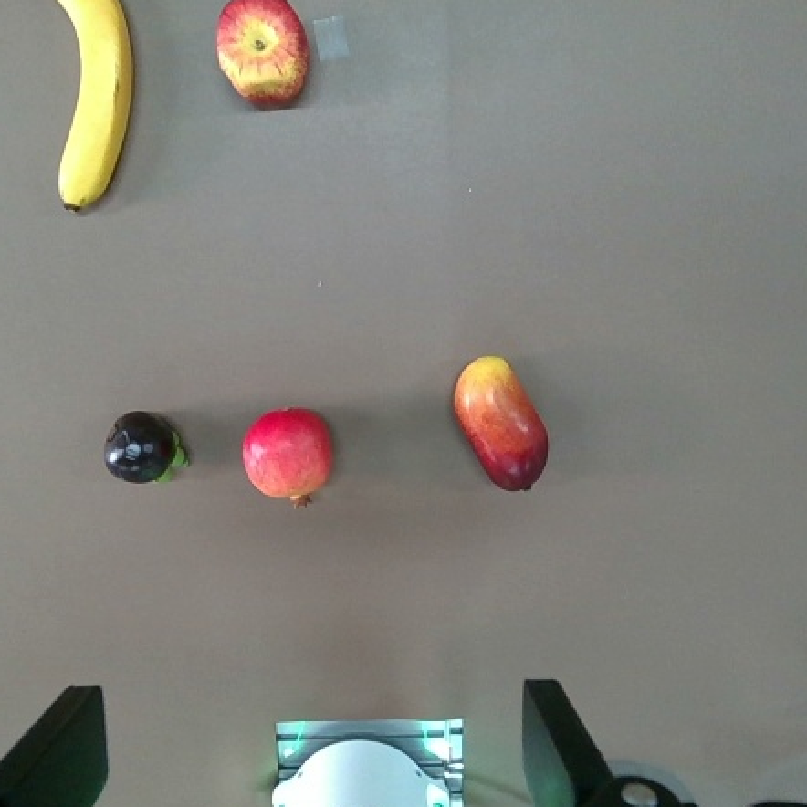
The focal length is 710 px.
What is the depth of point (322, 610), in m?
0.70
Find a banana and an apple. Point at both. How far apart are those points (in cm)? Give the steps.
Banana: pixel (95, 136), depth ~ 55.4 cm
Apple: pixel (262, 44), depth ~ 50.5 cm
Offset across the image ~ 14.5 cm
Depth offset = 55.4 - 50.5 = 4.9 cm
Straight-line distance = sqrt(offset across the image**2 + depth offset**2) = sqrt(14.5**2 + 4.9**2) = 15.3 cm
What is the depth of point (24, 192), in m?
0.59
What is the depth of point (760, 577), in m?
0.68
